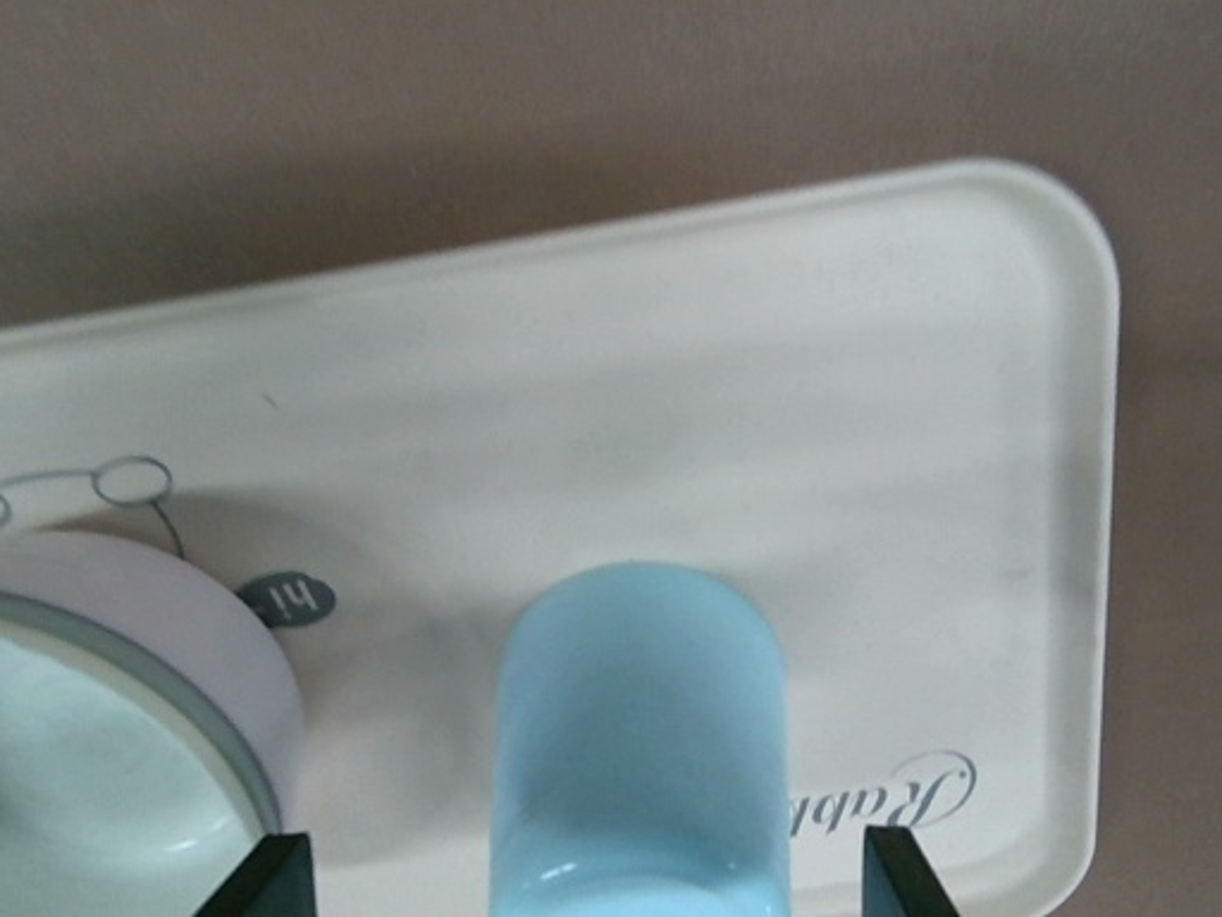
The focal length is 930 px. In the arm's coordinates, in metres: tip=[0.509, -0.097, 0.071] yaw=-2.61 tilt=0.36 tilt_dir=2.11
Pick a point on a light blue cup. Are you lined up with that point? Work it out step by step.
Light blue cup: pixel (640, 808)
Going straight down, the gripper lands at: (593, 844)
Offset right in the image ≈ 0.009 m
Offset up in the image ≈ 0.007 m
Image right, in the arm's axes = (cos(yaw), sin(yaw)) = (cos(-2.61), sin(-2.61)) = (-0.862, -0.507)
Image up, in the arm's axes = (-sin(yaw), cos(yaw)) = (0.507, -0.862)
Move = offset right · image right + offset up · image up = 0.009 · (-0.862, -0.507) + 0.007 · (0.507, -0.862) = (-0.004, -0.011) m
New position = tip + move = (0.509, -0.097) + (-0.004, -0.011) = (0.505, -0.108) m
Length of the move = √((-0.004)² + (-0.011)²) = 0.012 m
Lined up (within 0.02 m)? 0.012 < 0.02, so yes
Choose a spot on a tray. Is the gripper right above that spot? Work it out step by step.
Tray: pixel (884, 440)
Going straight down, the gripper lands at: (593, 844)
Offset right in the image ≈ 0.066 m
Offset up in the image ≈ 0.045 m
Image right, in the arm's axes = (cos(yaw), sin(yaw)) = (cos(-2.61), sin(-2.61)) = (-0.862, -0.507)
Image up, in the arm's axes = (-sin(yaw), cos(yaw)) = (0.507, -0.862)
Move = offset right · image right + offset up · image up = 0.066 · (-0.862, -0.507) + 0.045 · (0.507, -0.862) = (-0.034, -0.072) m
New position = tip + move = (0.509, -0.097) + (-0.034, -0.072) = (0.475, -0.169) m
Length of the move = √((-0.034)² + (-0.072)²) = 0.080 m
Lined up (within 0.02 m)? 0.080 ≥ 0.02, so no
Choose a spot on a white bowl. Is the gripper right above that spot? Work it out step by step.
White bowl: pixel (84, 712)
Going straight down, the gripper lands at: (593, 844)
Offset right in the image ≈ -0.129 m
Offset up in the image ≈ -0.016 m (as if seen from straight overhead; perspective puts the point's pixel above the landing spot)
Image right, in the arm's axes = (cos(yaw), sin(yaw)) = (cos(-2.61), sin(-2.61)) = (-0.862, -0.507)
Image up, in the arm's axes = (-sin(yaw), cos(yaw)) = (0.507, -0.862)
Move = offset right · image right + offset up · image up = -0.129 · (-0.862, -0.507) + (-0.016) · (0.507, -0.862) = (0.103, 0.079) m
New position = tip + move = (0.509, -0.097) + (0.103, 0.079) = (0.612, -0.018) m
Length of the move = √(0.103² + 0.079²) = 0.130 m
Lined up (within 0.02 m)? 0.130 ≥ 0.02, so no
